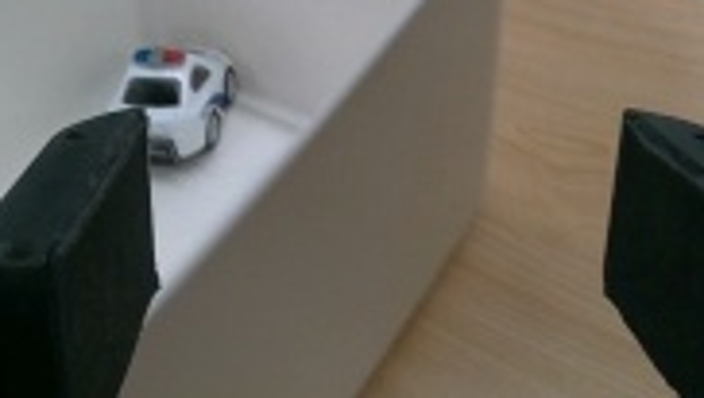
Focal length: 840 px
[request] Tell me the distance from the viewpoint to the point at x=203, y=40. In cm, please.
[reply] 35.5 cm.
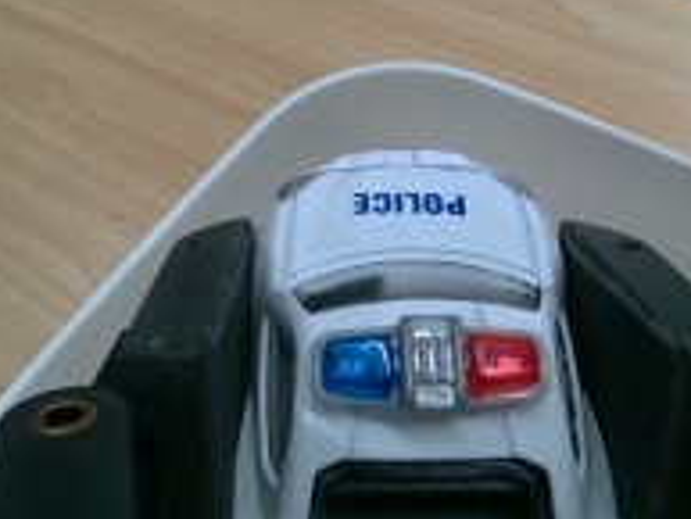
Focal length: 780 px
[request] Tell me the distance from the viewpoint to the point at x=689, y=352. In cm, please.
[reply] 6.7 cm.
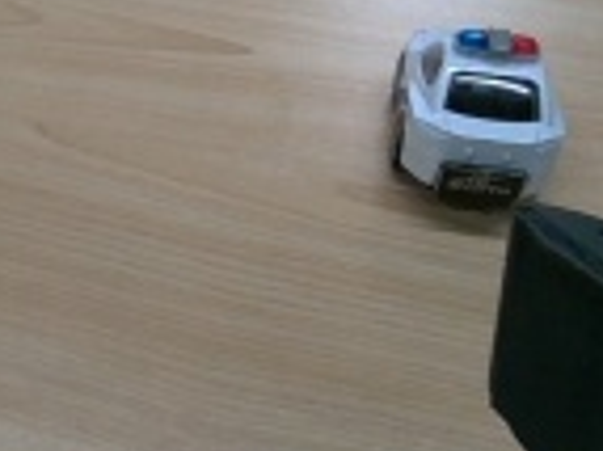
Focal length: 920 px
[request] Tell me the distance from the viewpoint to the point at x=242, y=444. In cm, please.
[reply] 20.7 cm.
